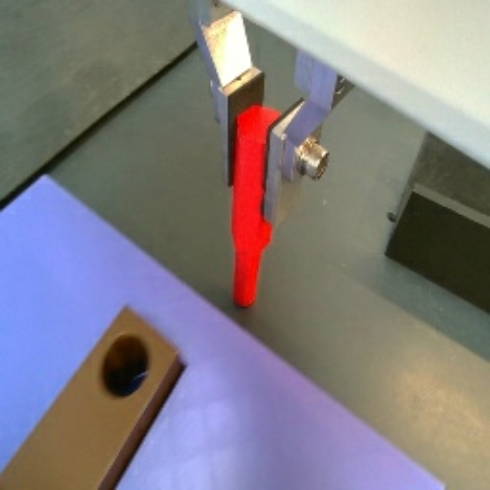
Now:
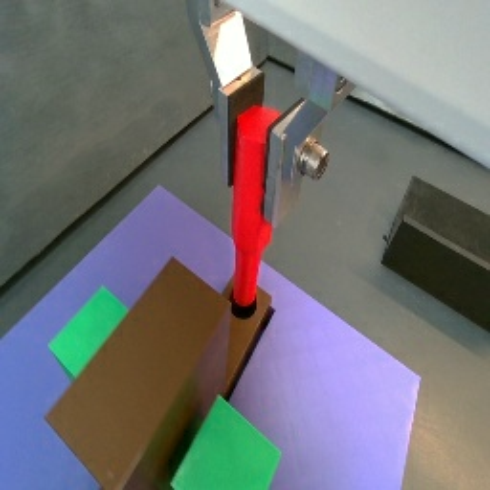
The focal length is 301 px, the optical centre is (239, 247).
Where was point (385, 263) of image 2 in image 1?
[390, 254]
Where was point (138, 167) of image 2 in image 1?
[63, 152]
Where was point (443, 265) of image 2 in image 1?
[479, 253]
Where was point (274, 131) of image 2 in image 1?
moved
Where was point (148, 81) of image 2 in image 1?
[69, 38]
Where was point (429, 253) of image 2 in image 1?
[456, 237]
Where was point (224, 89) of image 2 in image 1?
moved
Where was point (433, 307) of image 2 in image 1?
[464, 315]
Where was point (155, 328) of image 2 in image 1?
out of view
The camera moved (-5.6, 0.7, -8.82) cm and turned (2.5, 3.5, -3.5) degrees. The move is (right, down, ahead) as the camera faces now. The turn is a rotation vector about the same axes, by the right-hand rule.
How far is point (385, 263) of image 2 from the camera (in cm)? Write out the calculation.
Match in image 1: (390, 254)
Lens distortion: small
Without the rotation = (390, 254) rotated by (-2.5, -3.5, 3.5) degrees = (367, 275)
Parallax in x = 367 - 385 = -18 px
Pixels from centre = 367 - 239 = 128 px
Depth = (focal length * move right - pixels from centre * move ahead) / parallax = (301 * (-5.6) - 128 * (-8.82)) / (-18) = (-1685.6 - (-1128.96)) / (-18) = -556.64 / (-18) = 30.9 cm
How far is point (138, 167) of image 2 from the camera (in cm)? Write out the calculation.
Match in image 1: (63, 152)
Lens distortion: small, but non-square pixels can throw off triangulation
Depth by eye ≈ 35.8 cm
